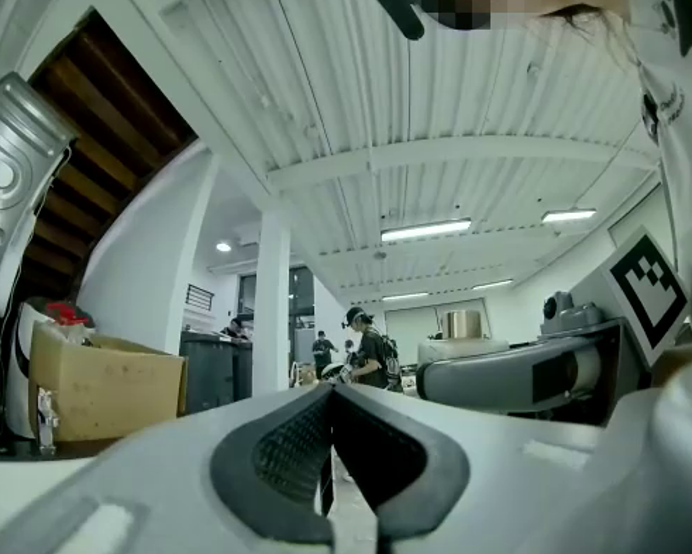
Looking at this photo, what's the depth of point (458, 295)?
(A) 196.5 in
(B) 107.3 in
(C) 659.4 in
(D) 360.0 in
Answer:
A
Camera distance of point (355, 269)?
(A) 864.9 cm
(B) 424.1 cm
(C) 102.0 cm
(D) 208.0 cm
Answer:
B
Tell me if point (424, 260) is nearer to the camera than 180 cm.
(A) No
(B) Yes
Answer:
A
